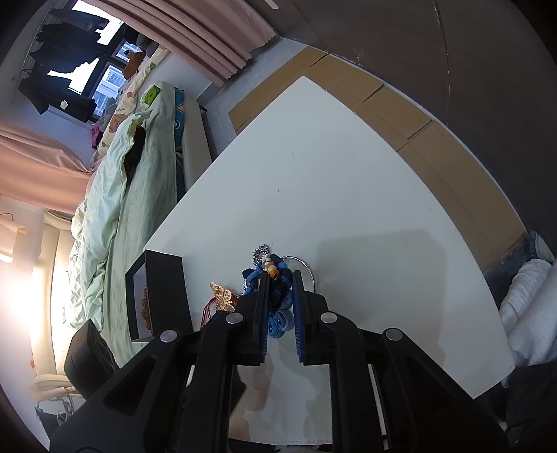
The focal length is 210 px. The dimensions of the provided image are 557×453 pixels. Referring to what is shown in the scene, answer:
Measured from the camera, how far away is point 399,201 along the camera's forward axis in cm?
13.6

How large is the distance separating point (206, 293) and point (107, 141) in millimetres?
1934

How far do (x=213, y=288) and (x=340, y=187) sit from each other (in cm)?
16.8

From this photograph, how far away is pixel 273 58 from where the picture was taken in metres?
1.13

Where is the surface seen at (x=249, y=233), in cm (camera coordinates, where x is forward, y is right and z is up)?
(22.0, -3.1, -1.0)

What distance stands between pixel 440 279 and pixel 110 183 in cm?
95.1

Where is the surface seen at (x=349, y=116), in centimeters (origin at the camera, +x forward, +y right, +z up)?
(17.7, 6.6, 10.0)

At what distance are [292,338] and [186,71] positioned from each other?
69.03 inches

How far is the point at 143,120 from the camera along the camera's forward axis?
2.245 feet

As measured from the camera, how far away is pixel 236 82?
4.305 feet

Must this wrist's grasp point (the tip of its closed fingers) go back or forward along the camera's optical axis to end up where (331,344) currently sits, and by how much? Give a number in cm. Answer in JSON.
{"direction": "back", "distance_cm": 6.2}

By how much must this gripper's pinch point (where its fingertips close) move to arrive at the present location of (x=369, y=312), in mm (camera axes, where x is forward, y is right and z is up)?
(2, 62, -26)

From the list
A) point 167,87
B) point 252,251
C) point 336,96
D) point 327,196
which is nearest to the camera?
point 327,196

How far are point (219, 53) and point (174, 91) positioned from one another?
405 millimetres

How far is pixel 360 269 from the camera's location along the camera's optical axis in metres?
0.14

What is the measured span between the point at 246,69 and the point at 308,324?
171.7cm

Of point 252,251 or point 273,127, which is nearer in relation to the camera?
point 252,251

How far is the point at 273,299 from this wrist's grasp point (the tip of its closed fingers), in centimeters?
1.6

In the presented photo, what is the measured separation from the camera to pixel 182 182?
0.72 meters

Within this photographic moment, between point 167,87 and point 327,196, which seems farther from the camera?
point 167,87

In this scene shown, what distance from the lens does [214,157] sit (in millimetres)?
1089

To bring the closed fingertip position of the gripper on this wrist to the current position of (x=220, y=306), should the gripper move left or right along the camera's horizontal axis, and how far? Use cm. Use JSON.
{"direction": "left", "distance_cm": 6.4}

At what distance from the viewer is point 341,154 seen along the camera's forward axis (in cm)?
17.5

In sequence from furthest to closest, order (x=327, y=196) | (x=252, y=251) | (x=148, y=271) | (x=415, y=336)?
(x=148, y=271)
(x=252, y=251)
(x=327, y=196)
(x=415, y=336)

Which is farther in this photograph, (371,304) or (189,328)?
(189,328)

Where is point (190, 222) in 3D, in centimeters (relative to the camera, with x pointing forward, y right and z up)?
(29.6, -13.0, 0.2)

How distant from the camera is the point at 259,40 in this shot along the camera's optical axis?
44.00 inches
